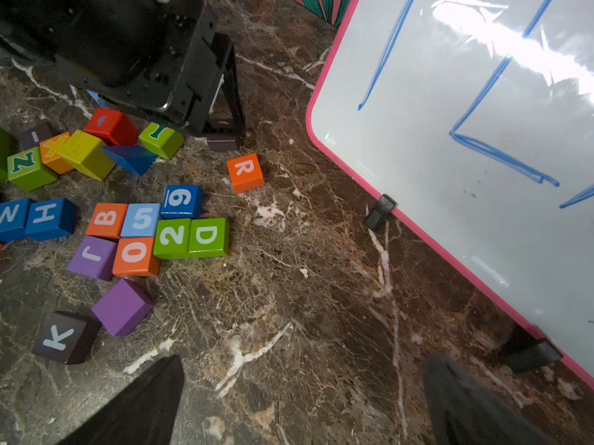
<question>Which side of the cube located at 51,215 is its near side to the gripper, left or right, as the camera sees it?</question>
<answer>Right.</answer>
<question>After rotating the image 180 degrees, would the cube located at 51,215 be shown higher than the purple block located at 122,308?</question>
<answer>No.</answer>
